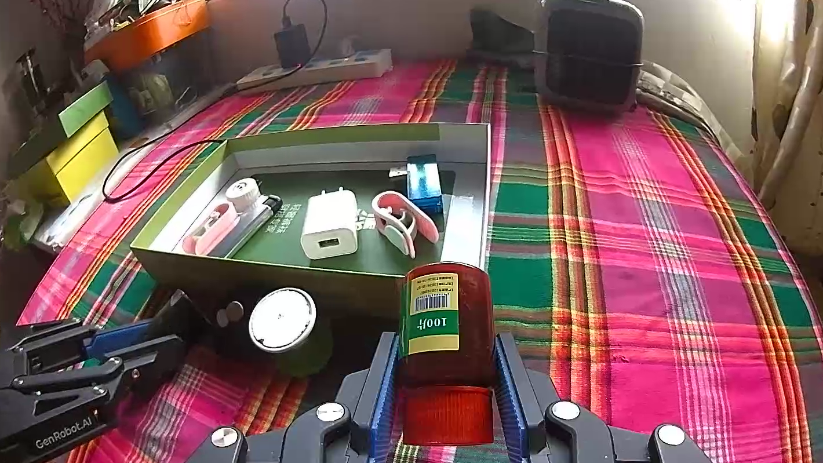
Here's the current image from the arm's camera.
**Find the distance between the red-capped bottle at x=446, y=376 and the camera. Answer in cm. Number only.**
9.5

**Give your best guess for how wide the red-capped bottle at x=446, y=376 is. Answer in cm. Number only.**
2.7

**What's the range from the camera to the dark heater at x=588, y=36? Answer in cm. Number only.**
29.2

